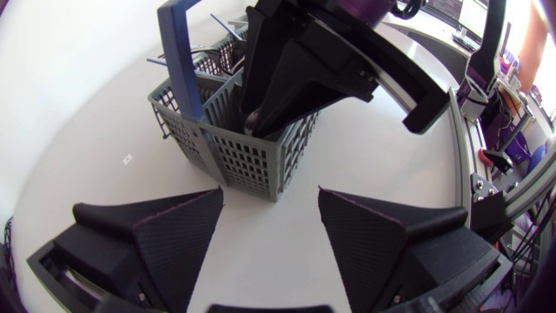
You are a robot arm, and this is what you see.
<question>How far away does the spot at x=394, y=116 sit from the point where this was shot?
1. 30.8 cm
2. 48.2 cm
3. 75.3 cm
4. 19.7 cm</question>
<answer>1</answer>
<question>How far away does the spot at x=256, y=267 sit from the point where this was shot?
1. 27.2 cm
2. 17.8 cm</question>
<answer>2</answer>
<question>How far away does the spot at x=238, y=263 sit from the point where this was shot?
1. 8.2 cm
2. 18.1 cm
3. 39.7 cm</question>
<answer>2</answer>
